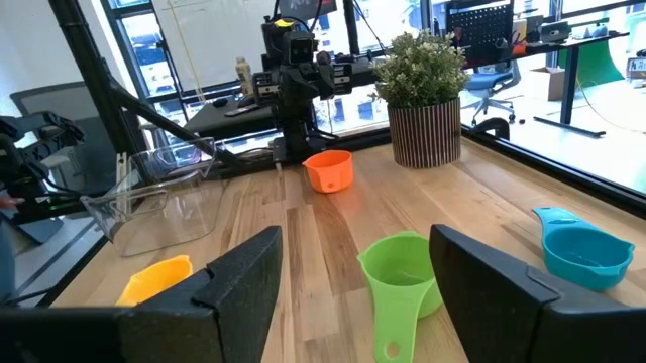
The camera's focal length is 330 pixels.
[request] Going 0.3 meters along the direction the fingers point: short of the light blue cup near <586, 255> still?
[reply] No.
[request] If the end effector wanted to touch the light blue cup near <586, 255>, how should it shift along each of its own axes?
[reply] Right: 237 millimeters, down: 119 millimeters and forward: 173 millimeters.
